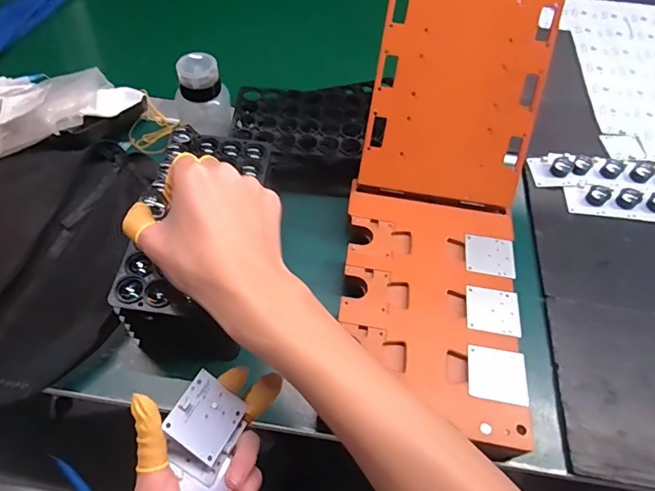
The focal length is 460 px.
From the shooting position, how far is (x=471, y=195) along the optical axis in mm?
492

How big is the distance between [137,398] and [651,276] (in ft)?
1.689

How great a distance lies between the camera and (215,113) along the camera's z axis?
54.6 centimetres

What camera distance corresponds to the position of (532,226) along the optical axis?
537mm

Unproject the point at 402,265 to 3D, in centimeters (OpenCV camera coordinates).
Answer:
(7.2, 1.9, 46.0)

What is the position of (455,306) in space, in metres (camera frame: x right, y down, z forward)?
(0.117, 0.056, 0.442)

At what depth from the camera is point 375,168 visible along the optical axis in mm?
489

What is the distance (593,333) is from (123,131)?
564 mm

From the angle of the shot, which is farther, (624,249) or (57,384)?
(624,249)

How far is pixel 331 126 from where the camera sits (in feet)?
1.688

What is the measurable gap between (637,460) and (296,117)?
449 mm

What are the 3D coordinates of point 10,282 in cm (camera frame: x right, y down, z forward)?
(-30.4, 3.5, 42.1)

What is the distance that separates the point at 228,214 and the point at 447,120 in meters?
0.278

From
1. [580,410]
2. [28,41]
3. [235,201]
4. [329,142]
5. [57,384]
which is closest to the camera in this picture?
[235,201]

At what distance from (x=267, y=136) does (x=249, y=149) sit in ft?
0.164

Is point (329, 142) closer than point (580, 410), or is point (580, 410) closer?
point (580, 410)

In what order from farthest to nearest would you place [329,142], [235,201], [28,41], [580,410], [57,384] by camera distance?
[28,41], [329,142], [580,410], [57,384], [235,201]

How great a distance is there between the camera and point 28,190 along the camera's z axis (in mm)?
460

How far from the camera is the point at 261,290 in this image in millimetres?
276

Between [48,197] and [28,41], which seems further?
[28,41]

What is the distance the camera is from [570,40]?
2.355 feet

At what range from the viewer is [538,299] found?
48.7 centimetres

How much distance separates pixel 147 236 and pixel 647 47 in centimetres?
79.2
